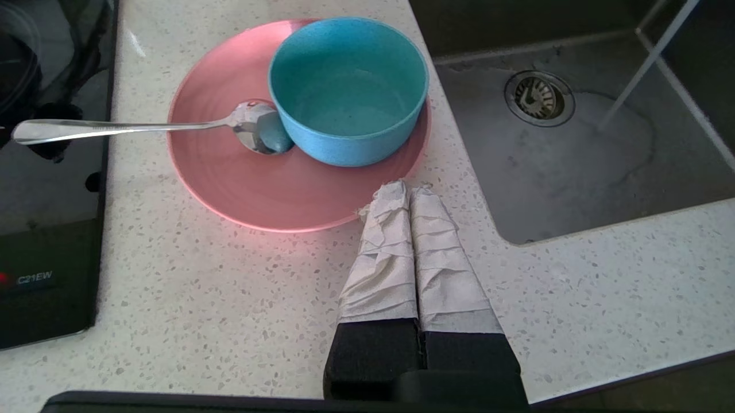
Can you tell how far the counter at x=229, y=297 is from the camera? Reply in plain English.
I'd say 26.2 cm.
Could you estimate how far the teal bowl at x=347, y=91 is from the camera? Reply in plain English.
29.0 cm or so.
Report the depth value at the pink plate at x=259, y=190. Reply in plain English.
26.9 cm or so.
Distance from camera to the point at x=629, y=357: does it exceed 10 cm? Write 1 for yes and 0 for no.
1
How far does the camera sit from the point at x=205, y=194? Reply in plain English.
Its depth is about 24.6 cm.
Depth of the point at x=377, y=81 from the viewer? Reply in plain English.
Close to 28.9 cm.
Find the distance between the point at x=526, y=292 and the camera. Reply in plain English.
Depth: 26.4 cm.
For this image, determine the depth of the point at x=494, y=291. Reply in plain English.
Roughly 26.3 cm from the viewpoint.
